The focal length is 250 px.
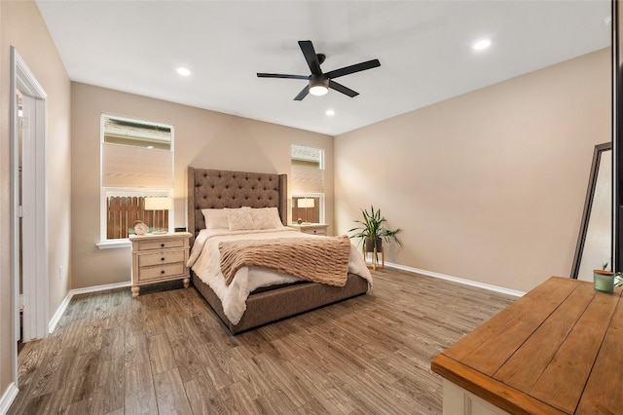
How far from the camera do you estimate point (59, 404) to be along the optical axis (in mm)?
1490

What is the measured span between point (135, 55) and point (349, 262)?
335cm

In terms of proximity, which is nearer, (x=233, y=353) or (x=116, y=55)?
(x=233, y=353)

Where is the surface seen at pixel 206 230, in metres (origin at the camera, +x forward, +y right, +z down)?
(3.88, -1.62, 0.35)

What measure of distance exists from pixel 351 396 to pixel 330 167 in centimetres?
486

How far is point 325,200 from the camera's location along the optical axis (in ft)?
19.2

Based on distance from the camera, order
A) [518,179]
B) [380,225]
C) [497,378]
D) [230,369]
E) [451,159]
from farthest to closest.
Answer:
[380,225]
[451,159]
[518,179]
[230,369]
[497,378]

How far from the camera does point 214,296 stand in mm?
2650

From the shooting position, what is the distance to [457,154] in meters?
3.80

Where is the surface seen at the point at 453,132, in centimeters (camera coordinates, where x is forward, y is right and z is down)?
(384, 216, -115)

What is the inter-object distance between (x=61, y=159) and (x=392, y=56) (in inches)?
152

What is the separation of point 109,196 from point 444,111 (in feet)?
16.7

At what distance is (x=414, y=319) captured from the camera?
2586mm

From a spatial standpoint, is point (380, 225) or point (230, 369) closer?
point (230, 369)

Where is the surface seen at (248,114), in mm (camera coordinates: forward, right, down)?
(4461, -1116, -1652)

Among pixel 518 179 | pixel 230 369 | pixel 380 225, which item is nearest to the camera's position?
pixel 230 369

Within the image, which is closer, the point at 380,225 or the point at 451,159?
the point at 451,159

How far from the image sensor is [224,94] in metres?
3.62

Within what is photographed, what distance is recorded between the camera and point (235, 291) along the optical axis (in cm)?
225

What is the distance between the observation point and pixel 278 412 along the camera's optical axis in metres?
1.44

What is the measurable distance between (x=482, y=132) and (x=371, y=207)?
2.20 metres

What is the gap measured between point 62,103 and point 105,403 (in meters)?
3.11

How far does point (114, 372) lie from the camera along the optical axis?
178 centimetres
